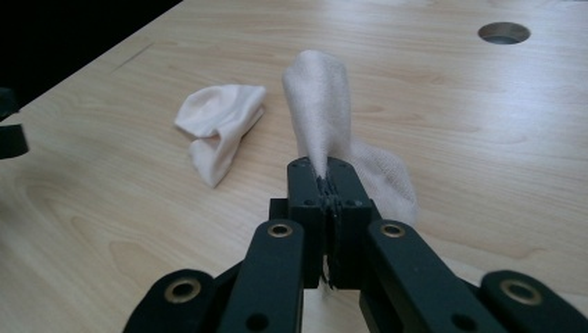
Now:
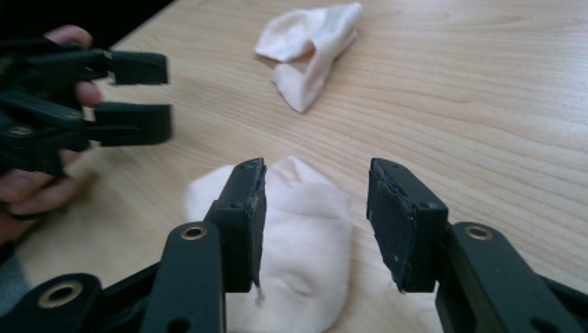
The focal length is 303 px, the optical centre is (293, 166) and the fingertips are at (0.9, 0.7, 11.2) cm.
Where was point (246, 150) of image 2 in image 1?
[163, 224]
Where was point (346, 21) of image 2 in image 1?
[250, 106]
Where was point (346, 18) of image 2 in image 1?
[250, 103]
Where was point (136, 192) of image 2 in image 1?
[52, 266]
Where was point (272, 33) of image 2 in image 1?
[191, 106]
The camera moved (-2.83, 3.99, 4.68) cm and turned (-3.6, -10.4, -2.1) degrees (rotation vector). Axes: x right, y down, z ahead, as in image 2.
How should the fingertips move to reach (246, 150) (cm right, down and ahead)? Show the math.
Same point in image 1: (163, 224)
Lens distortion: small
With the camera's turn undone = (163, 224) rotated by (3.6, 10.4, 2.1) degrees = (223, 198)
Shift in y = 198 − 150 = 48 px
Pixels from centre = 198 − 166 = 32 px
Depth = (focal length × move down − pixels from centre × move ahead) / shift = (303 × 3.99 − 32 × 4.68) / 48 = (1208.97 − 149.76) / 48 = 1059.21 / 48 = 22.1 cm
Right of the camera = (x − centre x) × depth / focal length = (246 − 293) × 22.1 / 303 = -3.4 cm
Down from the camera = (y − centre y) × depth / focal length = (150 − 166) × 22.1 / 303 = -1.2 cm
Offset = (right, down, depth) − fingertips = (-3.4, -1.2, 22.1) − (0.9, 0.7, 11.2) = (-4.3, -1.9, 10.9) cm
Is that point where the fingertips would close? no
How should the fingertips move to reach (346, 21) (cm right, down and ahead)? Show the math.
Same point in image 1: (250, 106)
Lens distortion: small
With the camera's turn undone = (250, 106) rotated by (3.6, 10.4, 2.1) degrees = (308, 86)
Shift in y = 86 − 21 = 65 px
Pixels from centre = 86 − 166 = -80 px
Depth = (focal length × move down − pixels from centre × move ahead) / shift = (303 × 3.99 − (-80) × 4.68) / 65 = (1208.97 − (-374.4)) / 65 = 1583.37 / 65 = 24.4 cm
Right of the camera = (x − centre x) × depth / focal length = (346 − 293) × 24.4 / 303 = 4.3 cm
Down from the camera = (y − centre y) × depth / focal length = (21 − 166) × 24.4 / 303 = -11.7 cm
Offset = (right, down, depth) − fingertips = (4.3, -11.7, 24.4) − (0.9, 0.7, 11.2) = (3.4, -12.4, 13.2) cm
Is that point where the fingertips would close? no
